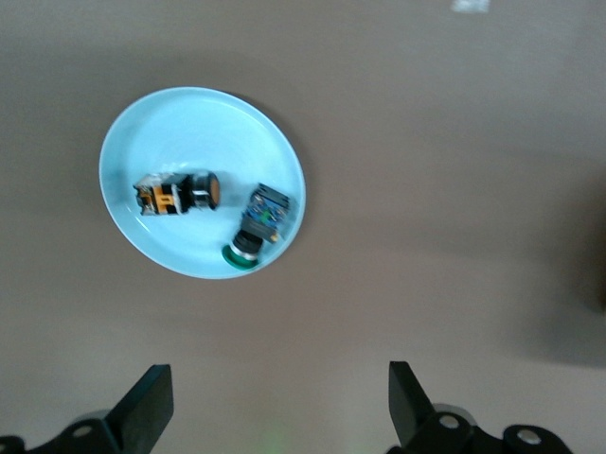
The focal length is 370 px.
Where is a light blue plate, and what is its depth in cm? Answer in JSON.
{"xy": [186, 130], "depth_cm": 32.5}
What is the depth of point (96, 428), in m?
0.104
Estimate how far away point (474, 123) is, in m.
0.323
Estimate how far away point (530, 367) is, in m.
0.460
